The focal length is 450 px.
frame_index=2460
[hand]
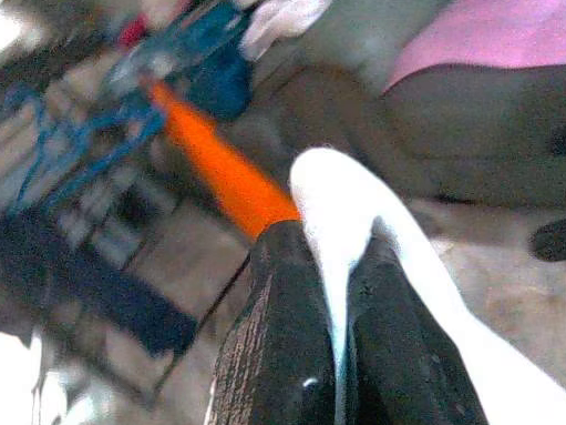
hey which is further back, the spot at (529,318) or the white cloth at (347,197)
The spot at (529,318).
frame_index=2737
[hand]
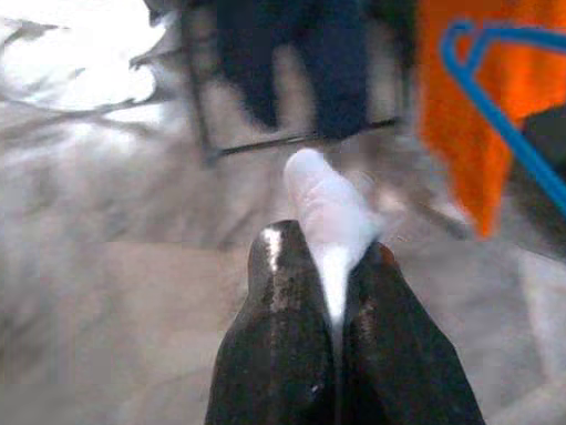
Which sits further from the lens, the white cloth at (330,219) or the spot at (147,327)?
The spot at (147,327).
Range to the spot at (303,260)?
75 millimeters.
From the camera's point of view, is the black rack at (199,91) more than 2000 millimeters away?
Nope.
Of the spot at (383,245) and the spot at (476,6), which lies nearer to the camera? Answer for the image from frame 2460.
The spot at (383,245).
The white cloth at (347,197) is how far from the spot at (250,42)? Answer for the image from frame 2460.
1082 millimeters.
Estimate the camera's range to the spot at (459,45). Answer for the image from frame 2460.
839 millimeters.
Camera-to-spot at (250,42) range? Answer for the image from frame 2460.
1081 millimeters.
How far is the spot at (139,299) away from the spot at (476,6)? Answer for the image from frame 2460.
893 millimeters.
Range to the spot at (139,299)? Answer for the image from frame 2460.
885 millimeters.
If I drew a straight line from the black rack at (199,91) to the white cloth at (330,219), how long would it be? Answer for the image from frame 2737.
1072 millimeters.
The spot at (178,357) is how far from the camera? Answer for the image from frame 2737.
827 millimeters.
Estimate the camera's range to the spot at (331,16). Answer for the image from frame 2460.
961 millimeters.
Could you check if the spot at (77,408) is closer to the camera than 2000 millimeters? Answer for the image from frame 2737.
Yep.
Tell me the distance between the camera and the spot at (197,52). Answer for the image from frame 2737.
1046 millimeters.
